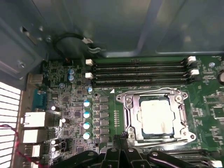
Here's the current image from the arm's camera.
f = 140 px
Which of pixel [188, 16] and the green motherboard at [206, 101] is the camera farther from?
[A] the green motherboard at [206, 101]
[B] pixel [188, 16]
A

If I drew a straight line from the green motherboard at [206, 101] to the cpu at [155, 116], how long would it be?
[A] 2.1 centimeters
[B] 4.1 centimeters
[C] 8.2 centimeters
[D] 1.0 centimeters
C

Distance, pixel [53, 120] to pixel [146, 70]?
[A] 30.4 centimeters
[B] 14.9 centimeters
B

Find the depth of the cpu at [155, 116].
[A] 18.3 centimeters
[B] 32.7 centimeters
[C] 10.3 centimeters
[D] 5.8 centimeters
A

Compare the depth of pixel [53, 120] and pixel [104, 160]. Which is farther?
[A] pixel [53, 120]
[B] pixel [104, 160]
A

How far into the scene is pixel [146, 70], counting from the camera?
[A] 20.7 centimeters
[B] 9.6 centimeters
A

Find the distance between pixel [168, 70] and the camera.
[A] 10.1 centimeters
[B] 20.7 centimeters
B

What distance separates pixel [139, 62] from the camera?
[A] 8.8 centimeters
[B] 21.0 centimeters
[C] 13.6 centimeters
B

